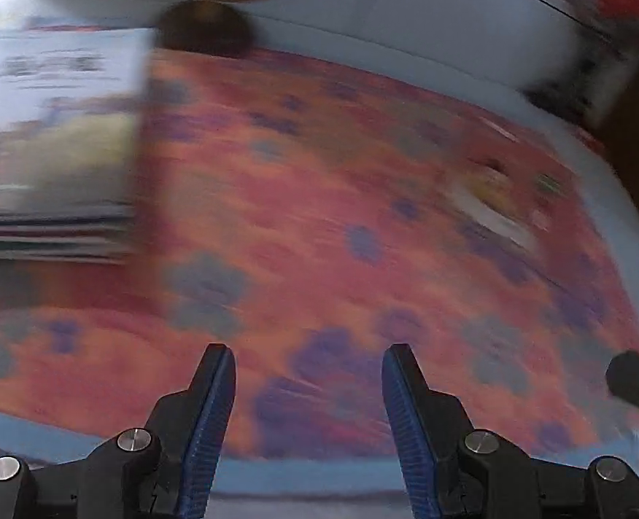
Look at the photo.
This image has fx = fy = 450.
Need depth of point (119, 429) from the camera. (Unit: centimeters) 21.2
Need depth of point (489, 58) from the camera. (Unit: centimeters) 64.7
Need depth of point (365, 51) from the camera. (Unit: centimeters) 59.2
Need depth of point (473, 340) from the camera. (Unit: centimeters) 32.4
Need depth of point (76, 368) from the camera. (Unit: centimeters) 22.2
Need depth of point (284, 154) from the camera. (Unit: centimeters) 38.1
